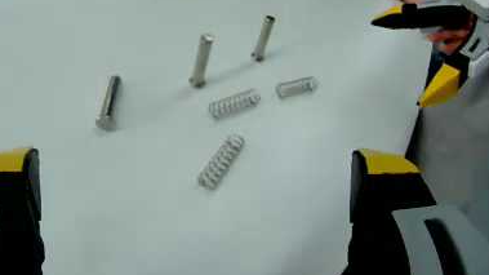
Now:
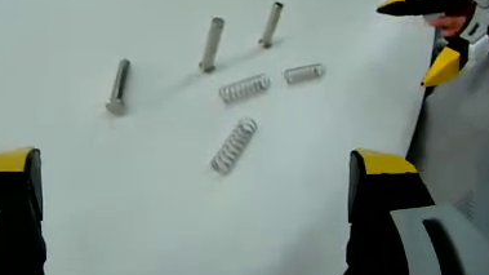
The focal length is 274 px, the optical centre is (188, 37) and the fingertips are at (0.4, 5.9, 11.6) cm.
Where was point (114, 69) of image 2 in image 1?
[105, 85]
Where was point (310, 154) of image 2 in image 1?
[300, 169]
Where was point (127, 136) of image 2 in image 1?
[117, 150]
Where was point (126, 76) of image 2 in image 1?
[116, 92]
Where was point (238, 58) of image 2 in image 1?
[229, 73]
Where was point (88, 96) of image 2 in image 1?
[79, 109]
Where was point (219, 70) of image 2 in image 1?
[210, 85]
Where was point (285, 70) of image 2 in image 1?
[277, 84]
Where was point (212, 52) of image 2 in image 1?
[201, 68]
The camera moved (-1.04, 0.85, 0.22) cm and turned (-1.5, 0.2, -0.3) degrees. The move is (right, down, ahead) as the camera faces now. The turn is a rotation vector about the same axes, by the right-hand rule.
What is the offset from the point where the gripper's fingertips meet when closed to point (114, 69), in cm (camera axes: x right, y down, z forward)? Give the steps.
Match in image 1: (105, 85)
Lens distortion: small
Corrected for the turn = (105, 85) rotated by (1.5, -0.2, 0.3) degrees = (104, 77)
Parallax in x = 104 − 114 = -10 px
Pixels from centre = 104 − 188 = -84 px
Depth = (focal length × move right − pixels from centre × move ahead) ÷ parallax = (274 × (-1.04) − (-84) × 0.22) ÷ (-10) = (-284.96 − (-18.48)) ÷ (-10) = -266.48 ÷ (-10) = 26.6 cm
Right of the camera ≈ -7.4 cm
Down from the camera ≈ 3.2 cm
From the fingertips = (right, down, depth) − fingertips = (-7.4, 3.2, 26.6) − (0.4, 5.9, 11.6) = (-7.8, -2.7, 15.0) cm
Between the fingers? no
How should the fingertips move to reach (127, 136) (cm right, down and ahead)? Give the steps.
Match in image 1: (117, 150)
Lens distortion: too large to triangulate
Estimated depth ≈ 20.1 cm
Right of the camera ≈ -4.8 cm
Down from the camera ≈ 7.7 cm
From the fingertips = (right, down, depth) − fingertips = (-4.8, 7.7, 20.1) − (0.4, 5.9, 11.6) = (-5.2, 1.8, 8.5) cm
Between the fingers? no
